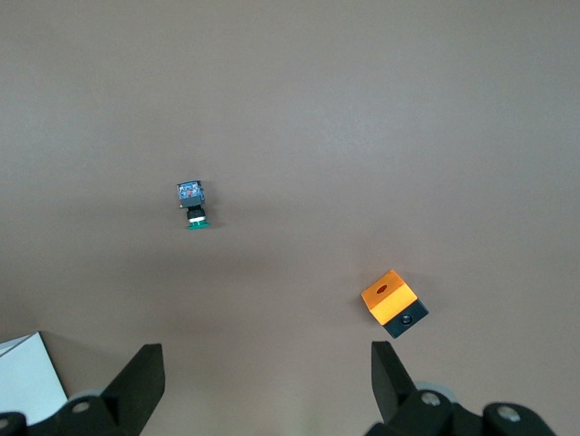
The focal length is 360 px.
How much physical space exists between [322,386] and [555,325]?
0.44 meters

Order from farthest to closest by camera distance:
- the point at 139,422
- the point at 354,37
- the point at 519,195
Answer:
the point at 519,195
the point at 354,37
the point at 139,422

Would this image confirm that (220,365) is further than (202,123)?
Yes

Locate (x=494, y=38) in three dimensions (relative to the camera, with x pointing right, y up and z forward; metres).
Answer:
(0.323, 0.284, 0.553)

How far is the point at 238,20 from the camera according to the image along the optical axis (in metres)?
0.55

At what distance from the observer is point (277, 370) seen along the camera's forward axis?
0.65m

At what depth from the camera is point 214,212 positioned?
60.3 centimetres

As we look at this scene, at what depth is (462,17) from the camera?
0.55m

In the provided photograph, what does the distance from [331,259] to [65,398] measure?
0.56 meters

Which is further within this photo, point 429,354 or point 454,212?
point 429,354

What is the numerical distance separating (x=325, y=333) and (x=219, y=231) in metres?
0.26

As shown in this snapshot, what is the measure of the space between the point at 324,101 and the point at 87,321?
569 millimetres

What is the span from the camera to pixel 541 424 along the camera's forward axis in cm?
9.0

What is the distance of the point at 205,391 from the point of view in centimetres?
65.7

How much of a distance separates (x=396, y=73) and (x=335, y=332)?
0.45m

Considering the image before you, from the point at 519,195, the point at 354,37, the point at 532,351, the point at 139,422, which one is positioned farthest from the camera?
the point at 532,351

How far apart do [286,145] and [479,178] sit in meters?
0.33

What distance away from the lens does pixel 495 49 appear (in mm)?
556

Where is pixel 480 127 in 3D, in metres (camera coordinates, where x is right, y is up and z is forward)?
(0.313, 0.148, 0.576)

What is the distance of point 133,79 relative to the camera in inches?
22.39

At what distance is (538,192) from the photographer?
59.2 centimetres

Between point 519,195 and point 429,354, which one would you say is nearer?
point 519,195

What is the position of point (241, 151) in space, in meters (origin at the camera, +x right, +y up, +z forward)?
(-0.081, 0.110, 0.587)
